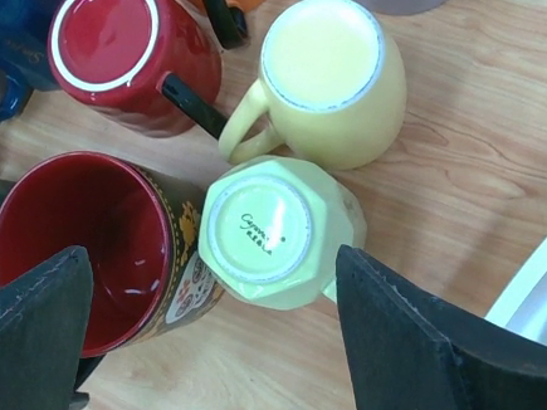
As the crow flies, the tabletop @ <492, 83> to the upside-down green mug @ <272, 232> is 18.2 cm.
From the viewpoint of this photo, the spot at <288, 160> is 25.3 cm away.
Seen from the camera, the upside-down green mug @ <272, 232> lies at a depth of 24.4 cm.
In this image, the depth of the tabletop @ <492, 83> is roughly 33.7 cm.
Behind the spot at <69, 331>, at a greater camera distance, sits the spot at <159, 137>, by 25.5 cm.
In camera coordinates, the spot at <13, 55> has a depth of 33.7 cm.
